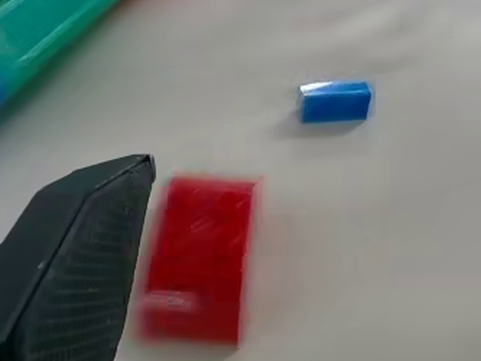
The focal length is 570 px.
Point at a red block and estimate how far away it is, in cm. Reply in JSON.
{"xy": [192, 295], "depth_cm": 17.0}
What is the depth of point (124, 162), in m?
0.09
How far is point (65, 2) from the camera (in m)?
0.25
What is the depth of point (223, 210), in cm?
18.9
